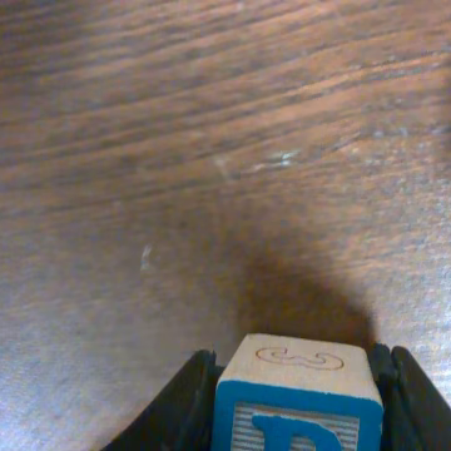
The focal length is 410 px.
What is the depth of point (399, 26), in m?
0.097
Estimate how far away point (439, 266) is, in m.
0.101
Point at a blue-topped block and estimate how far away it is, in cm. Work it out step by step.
Position in the image: (298, 402)
Opposite edges: (217, 392), (377, 392)
Span in pixels = 377 - 217 = 160 px
Actual span ~ 2.7 cm
Depth = focal length * actual span / span in pixels = 410 * 2.7 / 160 = 6.9 cm
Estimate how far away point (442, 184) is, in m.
0.099
